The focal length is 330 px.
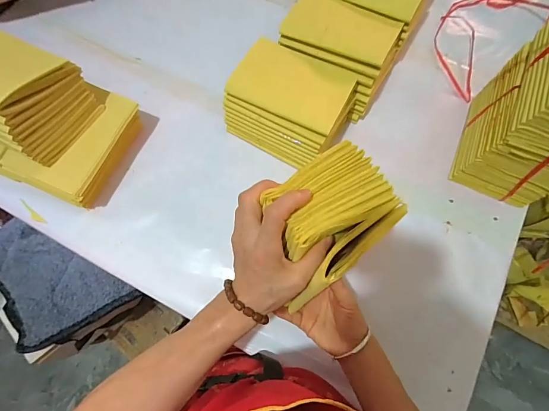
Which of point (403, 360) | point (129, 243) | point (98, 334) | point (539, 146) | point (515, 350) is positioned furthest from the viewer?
point (515, 350)

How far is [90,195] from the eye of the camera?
486 mm

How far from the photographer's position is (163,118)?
57.7 cm

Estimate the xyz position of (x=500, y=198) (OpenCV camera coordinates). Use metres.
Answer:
(0.355, -0.012, 0.525)

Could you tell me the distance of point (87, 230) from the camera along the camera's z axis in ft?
1.678

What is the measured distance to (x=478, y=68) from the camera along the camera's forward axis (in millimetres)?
619

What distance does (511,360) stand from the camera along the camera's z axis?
4.198 ft

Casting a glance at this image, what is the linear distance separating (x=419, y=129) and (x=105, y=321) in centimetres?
71.2

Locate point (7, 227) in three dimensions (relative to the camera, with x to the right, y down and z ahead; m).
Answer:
(-0.538, 0.045, 0.673)

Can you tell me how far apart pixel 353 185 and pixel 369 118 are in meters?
0.306

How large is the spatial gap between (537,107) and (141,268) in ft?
1.878

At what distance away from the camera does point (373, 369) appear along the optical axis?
1.208ft

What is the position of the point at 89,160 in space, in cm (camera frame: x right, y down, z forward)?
(-26.1, -6.4, 47.1)

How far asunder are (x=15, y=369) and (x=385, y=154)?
4.914 feet

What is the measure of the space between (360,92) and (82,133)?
414 millimetres

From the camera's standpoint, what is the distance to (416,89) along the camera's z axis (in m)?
0.599

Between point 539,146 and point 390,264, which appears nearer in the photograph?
point 539,146

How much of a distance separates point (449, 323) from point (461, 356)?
42mm

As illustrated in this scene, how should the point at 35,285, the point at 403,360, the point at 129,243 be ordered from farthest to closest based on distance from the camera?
the point at 35,285 > the point at 129,243 > the point at 403,360

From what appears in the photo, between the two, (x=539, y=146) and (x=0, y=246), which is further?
(x=0, y=246)

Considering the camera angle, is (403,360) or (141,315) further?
(141,315)

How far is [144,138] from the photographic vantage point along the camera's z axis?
566 millimetres

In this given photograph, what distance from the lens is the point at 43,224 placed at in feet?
1.666
